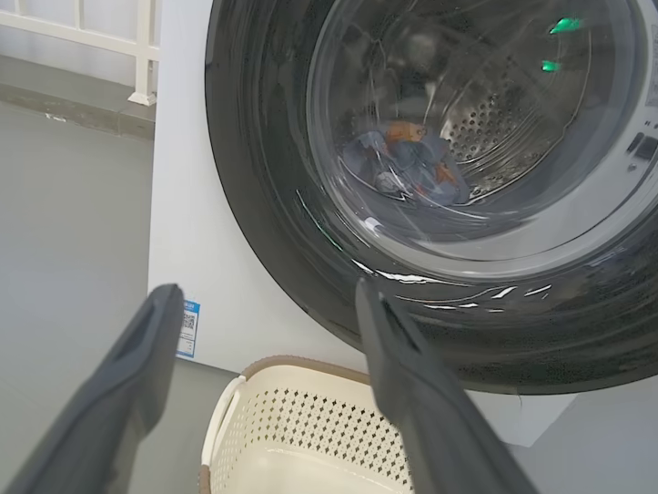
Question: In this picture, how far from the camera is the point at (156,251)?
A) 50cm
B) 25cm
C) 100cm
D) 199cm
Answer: A)

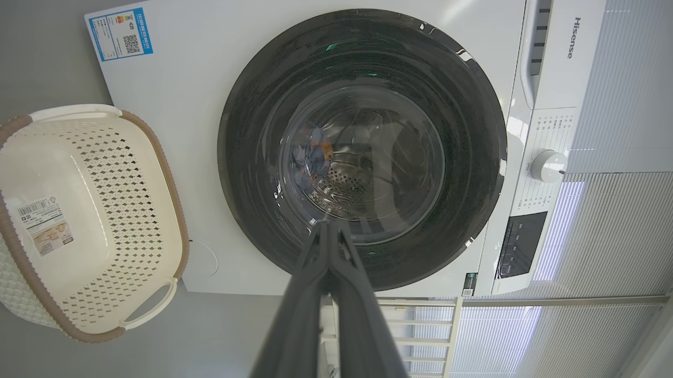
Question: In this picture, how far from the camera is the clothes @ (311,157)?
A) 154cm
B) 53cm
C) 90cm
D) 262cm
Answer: B)

